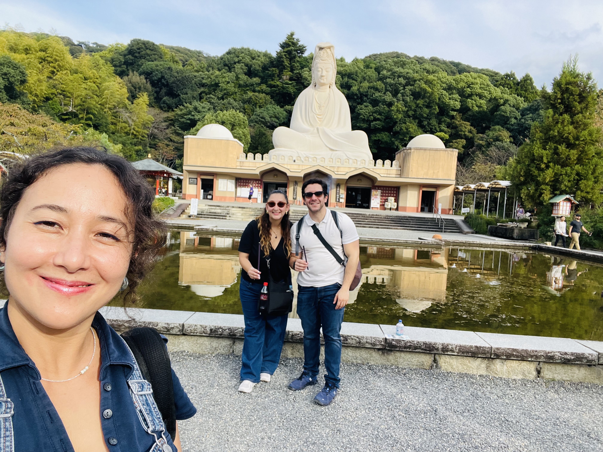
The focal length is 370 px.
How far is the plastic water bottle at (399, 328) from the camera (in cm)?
333.4
